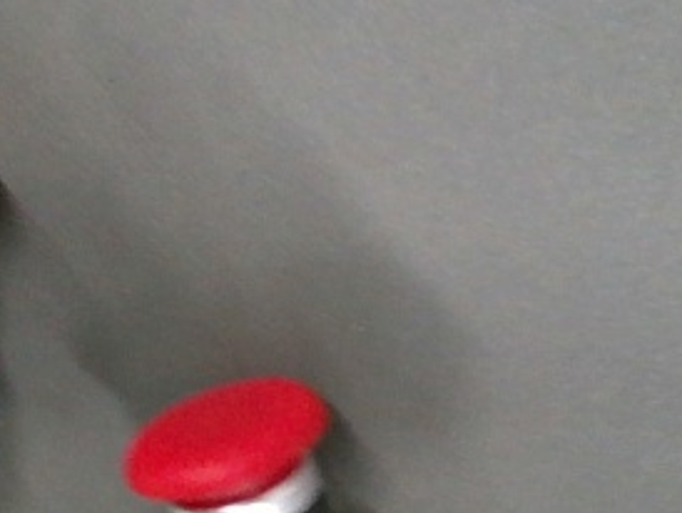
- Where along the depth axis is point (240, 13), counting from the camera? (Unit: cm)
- About 18 cm
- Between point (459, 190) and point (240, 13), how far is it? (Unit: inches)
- About 2 in
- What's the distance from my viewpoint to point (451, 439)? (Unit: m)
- About 0.19 m
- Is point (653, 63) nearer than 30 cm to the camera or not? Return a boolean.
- True
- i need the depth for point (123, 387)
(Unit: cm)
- About 20 cm
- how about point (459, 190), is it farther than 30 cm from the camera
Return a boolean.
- False
